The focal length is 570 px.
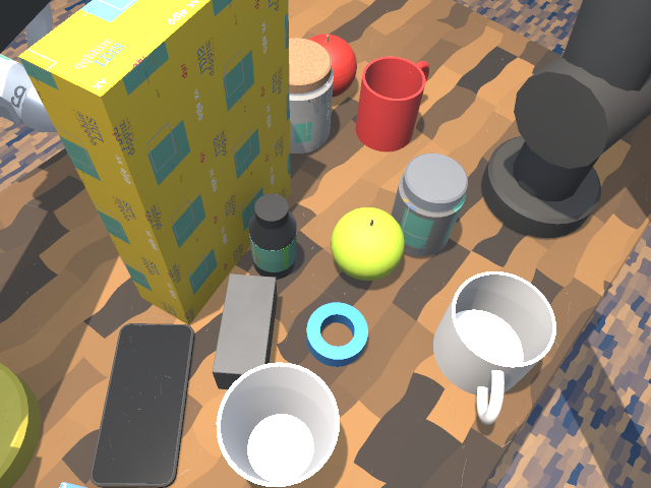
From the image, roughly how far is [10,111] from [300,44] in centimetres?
28.6

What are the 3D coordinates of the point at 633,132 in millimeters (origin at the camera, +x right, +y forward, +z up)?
(379, 704, 137)

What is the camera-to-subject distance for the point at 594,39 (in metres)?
0.450

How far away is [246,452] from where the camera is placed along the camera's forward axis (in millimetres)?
477

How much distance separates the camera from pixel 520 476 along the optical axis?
1316 mm

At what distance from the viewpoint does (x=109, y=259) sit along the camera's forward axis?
1.893ft

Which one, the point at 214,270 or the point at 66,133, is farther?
the point at 214,270

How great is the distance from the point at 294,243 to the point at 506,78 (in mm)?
398

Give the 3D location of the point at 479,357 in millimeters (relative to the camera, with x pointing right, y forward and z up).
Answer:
(124, 459, -91)

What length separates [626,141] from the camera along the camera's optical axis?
695mm

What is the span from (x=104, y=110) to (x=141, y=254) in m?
0.173

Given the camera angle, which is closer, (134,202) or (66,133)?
(66,133)

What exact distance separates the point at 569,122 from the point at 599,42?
0.070 metres

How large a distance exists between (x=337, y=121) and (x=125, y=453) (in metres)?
0.429

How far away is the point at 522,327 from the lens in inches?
21.08

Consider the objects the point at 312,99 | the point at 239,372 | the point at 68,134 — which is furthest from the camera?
the point at 312,99

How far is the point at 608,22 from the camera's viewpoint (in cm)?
43.3

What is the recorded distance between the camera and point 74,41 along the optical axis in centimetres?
31.6

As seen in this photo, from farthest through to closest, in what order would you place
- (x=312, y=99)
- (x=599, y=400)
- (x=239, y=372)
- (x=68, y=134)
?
(x=599, y=400) > (x=312, y=99) > (x=239, y=372) > (x=68, y=134)

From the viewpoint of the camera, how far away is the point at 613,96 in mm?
466

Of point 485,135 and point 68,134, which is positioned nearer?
point 68,134

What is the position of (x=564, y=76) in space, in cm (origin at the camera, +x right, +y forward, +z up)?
(19.7, 47.2, 13.8)

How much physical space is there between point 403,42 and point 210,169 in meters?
0.445
